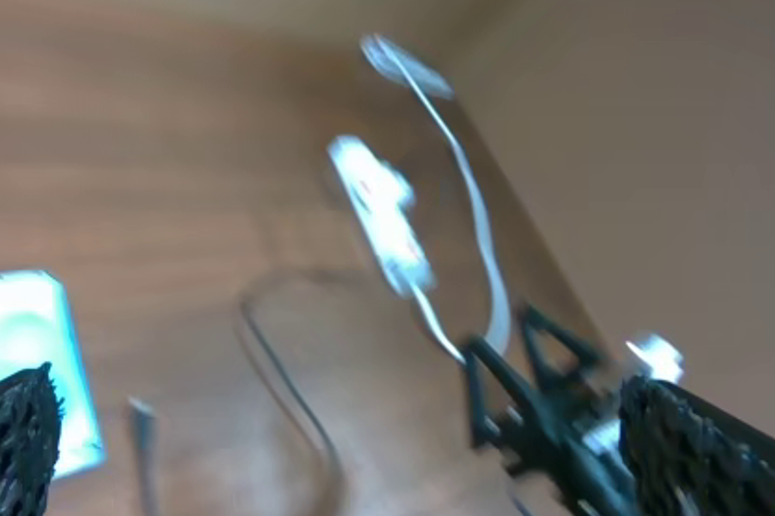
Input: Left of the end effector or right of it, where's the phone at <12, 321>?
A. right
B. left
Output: B.
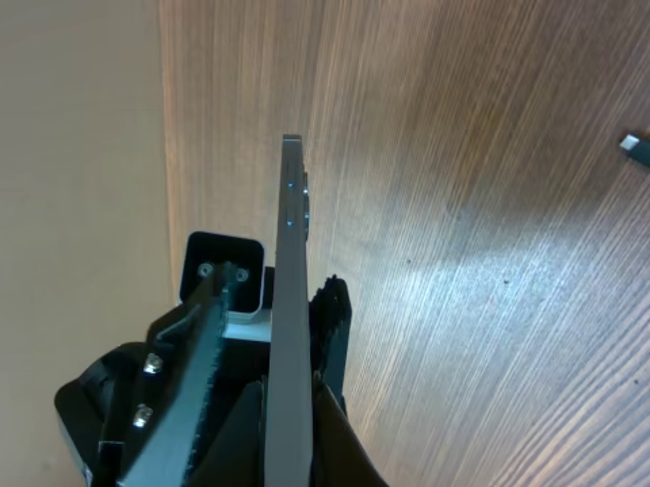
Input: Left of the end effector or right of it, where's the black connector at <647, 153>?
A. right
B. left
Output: A.
